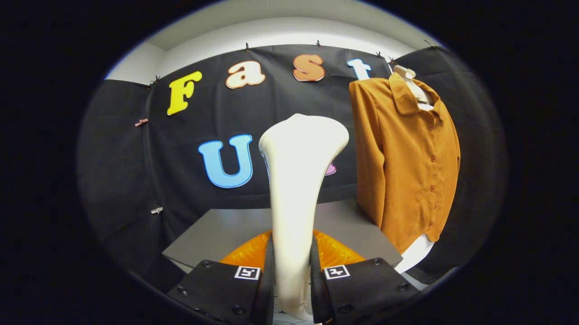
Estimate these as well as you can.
<question>Could you estimate how far the point at column 263, row 64 is from the camera? No need to be exact.</question>
<answer>71 cm</answer>
<question>What's the distance from my viewpoint to the point at column 304, row 71? No need to be exact.</question>
<answer>75 cm</answer>
<question>depth from camera for the point at column 227, row 166
No need to be exact.</question>
<answer>81 cm</answer>
<question>what depth is the point at column 198, row 104 at
No need to be exact.</question>
<answer>70 cm</answer>
<question>Nearer to camera: the point at column 296, row 192, or the point at column 390, row 198?</question>
<answer>the point at column 296, row 192</answer>
<question>Measure how far the point at column 390, row 198 and the point at column 198, row 104 are from each other. No need to be exact.</question>
<answer>106 cm</answer>
<question>what is distance of the point at column 338, row 215 to the camera
No need to be exact.</question>
<answer>39 cm</answer>
<question>Please compute the straight-line distance between the point at column 296, row 192 and the point at column 263, row 64. No need to be exact.</question>
<answer>100 cm</answer>
